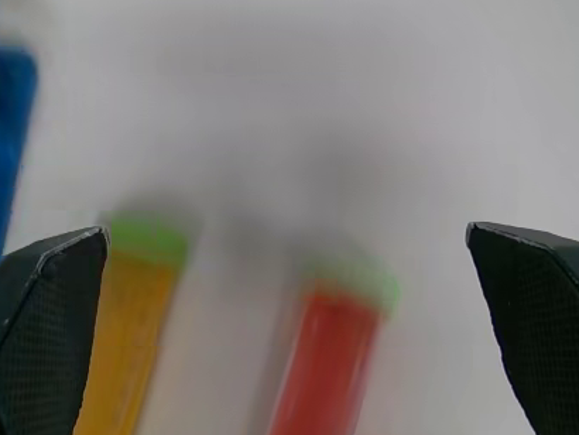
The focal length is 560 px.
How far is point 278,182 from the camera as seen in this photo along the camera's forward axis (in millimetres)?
216

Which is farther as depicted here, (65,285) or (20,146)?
(20,146)

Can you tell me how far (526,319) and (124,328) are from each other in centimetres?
13.0

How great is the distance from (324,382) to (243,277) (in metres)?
0.048

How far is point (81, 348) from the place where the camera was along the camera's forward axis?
0.284 feet

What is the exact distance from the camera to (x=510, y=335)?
0.307ft

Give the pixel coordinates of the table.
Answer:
[360,76]

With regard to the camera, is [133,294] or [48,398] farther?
[133,294]

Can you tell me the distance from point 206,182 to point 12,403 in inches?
6.11

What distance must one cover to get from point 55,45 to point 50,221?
0.250 feet

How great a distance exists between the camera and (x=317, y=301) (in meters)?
0.190

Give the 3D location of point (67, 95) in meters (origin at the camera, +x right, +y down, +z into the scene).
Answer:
(-0.090, -0.049, 0.220)

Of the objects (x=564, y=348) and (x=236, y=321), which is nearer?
(x=564, y=348)

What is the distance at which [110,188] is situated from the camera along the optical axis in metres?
0.209

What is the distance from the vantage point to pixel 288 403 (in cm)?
18.0

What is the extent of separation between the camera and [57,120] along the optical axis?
21.6 centimetres

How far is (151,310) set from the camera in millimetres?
181

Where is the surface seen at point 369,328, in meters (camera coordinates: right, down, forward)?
(0.026, 0.036, 0.183)
